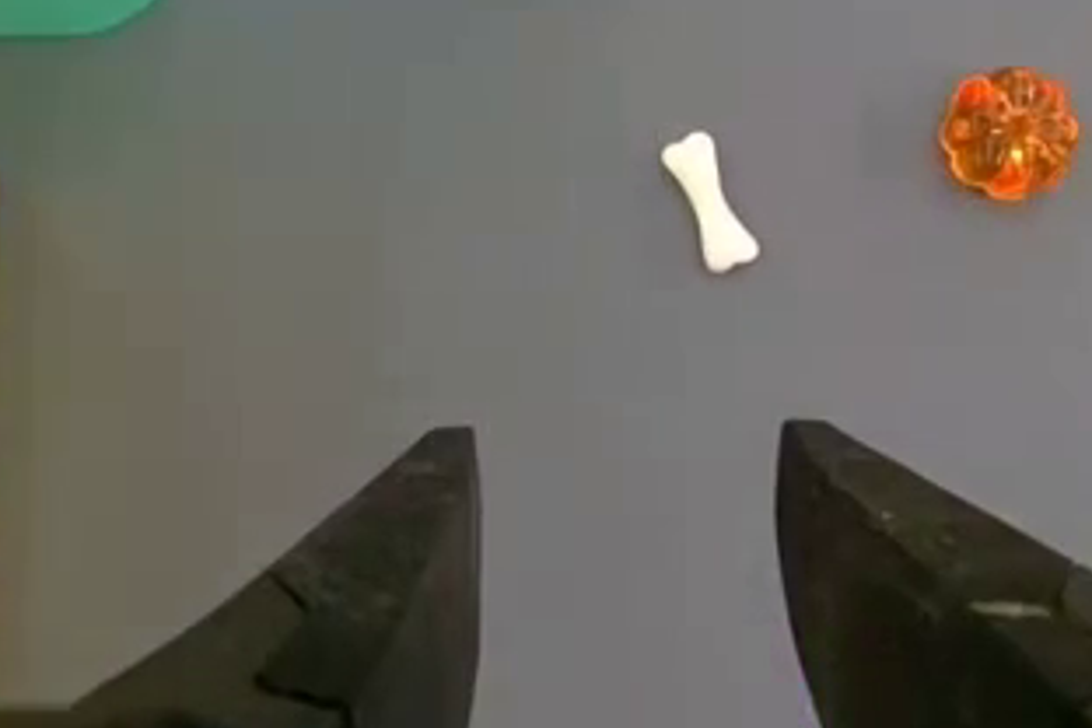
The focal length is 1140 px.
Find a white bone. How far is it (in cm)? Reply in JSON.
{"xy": [694, 159], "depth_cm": 20.6}
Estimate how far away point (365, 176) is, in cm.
20.8
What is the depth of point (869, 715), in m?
0.084
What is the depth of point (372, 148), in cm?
20.8
